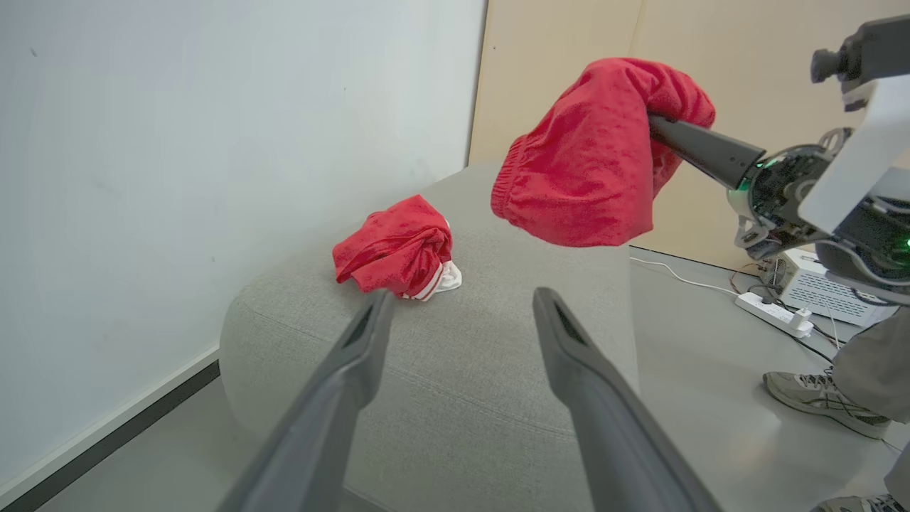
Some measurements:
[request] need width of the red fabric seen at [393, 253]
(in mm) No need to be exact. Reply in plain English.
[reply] The red fabric seen at [393, 253]: about 133 mm.
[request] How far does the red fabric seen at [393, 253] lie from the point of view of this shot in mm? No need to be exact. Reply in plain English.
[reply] Looks like 416 mm.
